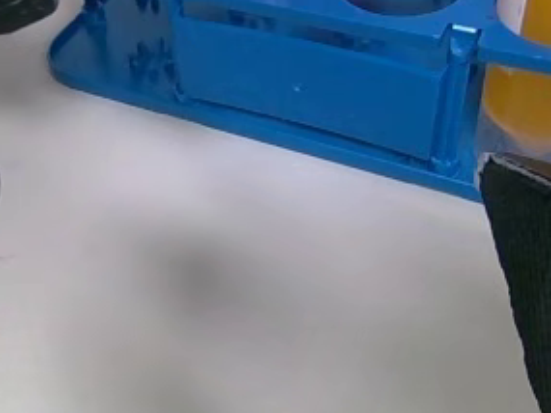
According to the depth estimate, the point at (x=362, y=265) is 17.1 cm from the camera.
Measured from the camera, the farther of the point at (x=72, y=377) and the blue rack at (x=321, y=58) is the blue rack at (x=321, y=58).
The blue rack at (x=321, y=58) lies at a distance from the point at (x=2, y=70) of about 10.1 cm.
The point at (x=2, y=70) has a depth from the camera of 22.3 cm.
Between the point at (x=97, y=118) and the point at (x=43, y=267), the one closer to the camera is the point at (x=43, y=267).
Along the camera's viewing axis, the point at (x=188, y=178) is 19.0 cm out.
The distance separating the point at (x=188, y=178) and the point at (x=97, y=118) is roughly 3.6 cm.
